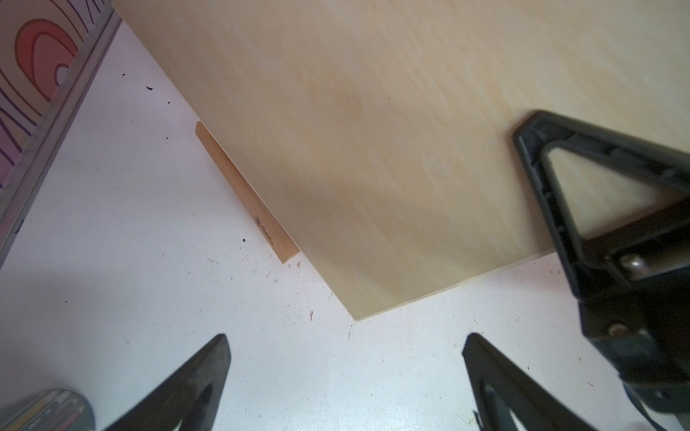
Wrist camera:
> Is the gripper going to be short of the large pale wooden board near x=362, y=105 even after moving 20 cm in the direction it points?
no
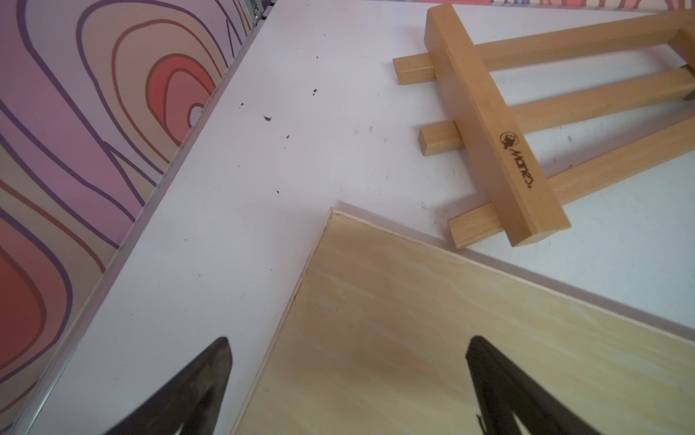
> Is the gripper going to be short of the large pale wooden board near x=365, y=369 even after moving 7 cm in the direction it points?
no
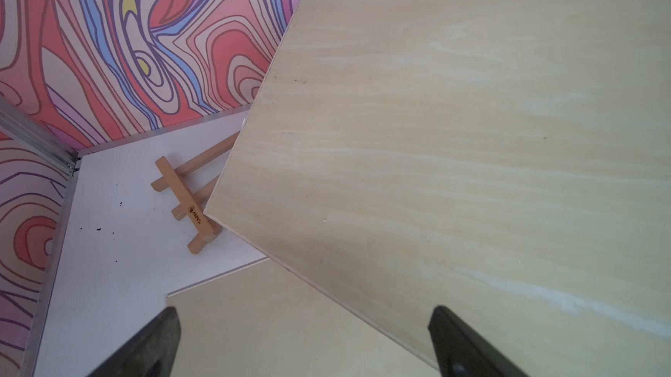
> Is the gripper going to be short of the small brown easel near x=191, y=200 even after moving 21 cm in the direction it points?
yes
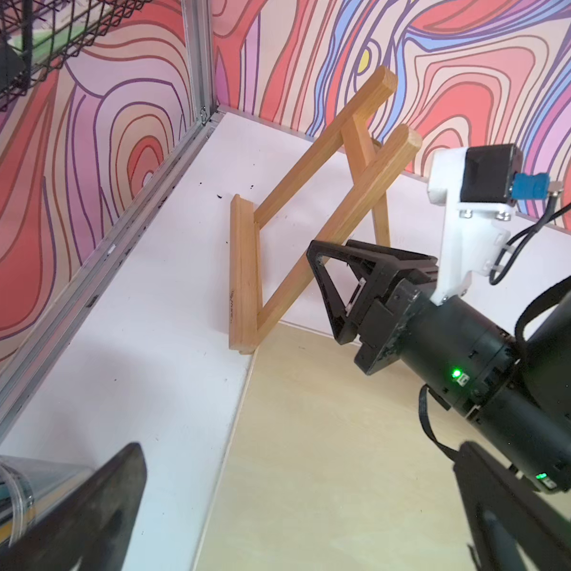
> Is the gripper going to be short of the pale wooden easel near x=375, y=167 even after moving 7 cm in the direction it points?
yes
